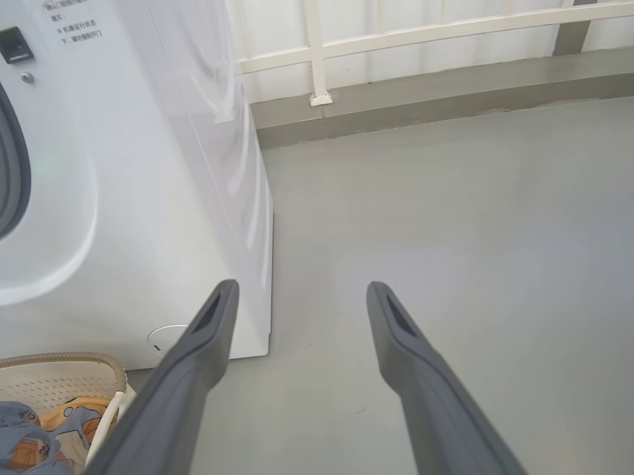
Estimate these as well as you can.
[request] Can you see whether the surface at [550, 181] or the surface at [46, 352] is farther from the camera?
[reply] the surface at [550, 181]
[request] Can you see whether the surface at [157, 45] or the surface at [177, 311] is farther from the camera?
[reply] the surface at [177, 311]
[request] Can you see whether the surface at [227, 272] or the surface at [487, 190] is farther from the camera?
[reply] the surface at [487, 190]
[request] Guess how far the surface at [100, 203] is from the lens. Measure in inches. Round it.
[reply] 11 inches
